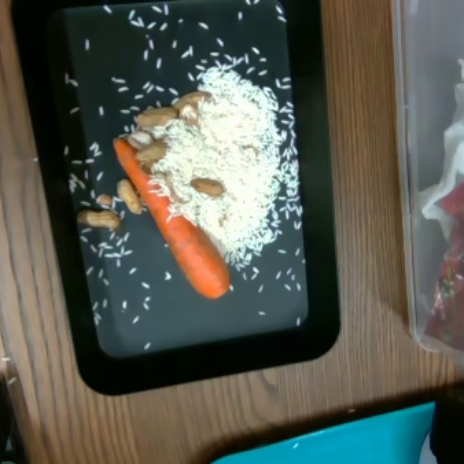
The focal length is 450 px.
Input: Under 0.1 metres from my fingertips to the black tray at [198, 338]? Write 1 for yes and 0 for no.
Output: 0
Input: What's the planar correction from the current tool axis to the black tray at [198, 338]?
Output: left by 0.019 metres; down by 0.142 metres
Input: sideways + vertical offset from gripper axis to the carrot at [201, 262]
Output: left by 0.015 metres; down by 0.074 metres
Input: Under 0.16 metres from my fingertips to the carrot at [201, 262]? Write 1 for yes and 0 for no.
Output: 0
